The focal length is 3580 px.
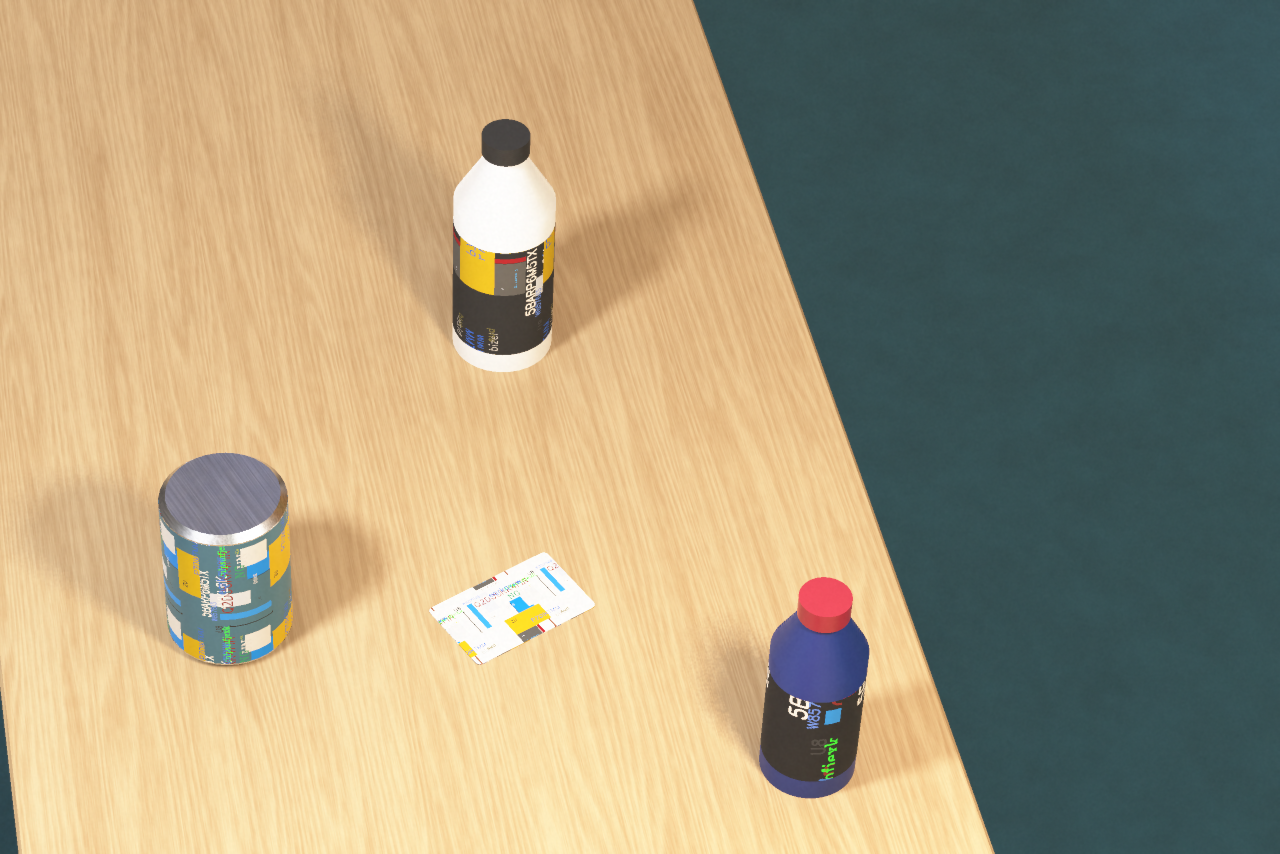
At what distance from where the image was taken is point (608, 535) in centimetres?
219.1

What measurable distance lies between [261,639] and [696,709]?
0.845 ft

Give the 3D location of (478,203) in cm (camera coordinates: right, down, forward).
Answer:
(-10.0, -13.8, 220.7)

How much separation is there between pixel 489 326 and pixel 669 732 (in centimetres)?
32.3

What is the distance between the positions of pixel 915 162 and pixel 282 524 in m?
1.816

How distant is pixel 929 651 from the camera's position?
3.273m

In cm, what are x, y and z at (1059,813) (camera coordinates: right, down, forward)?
(36.8, 33.9, 314.3)

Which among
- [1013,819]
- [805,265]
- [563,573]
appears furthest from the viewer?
[805,265]

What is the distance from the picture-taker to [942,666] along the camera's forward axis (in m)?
3.261

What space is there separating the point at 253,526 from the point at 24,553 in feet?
0.655

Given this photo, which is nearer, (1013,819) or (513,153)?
(513,153)

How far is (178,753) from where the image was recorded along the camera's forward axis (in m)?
2.054

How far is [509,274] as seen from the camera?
7.322 ft

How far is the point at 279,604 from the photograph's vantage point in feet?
6.850

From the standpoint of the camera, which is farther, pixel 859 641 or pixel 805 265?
pixel 805 265

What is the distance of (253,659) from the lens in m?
2.101

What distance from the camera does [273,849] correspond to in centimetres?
200.7

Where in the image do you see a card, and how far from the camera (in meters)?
[511,608], 2.144 meters
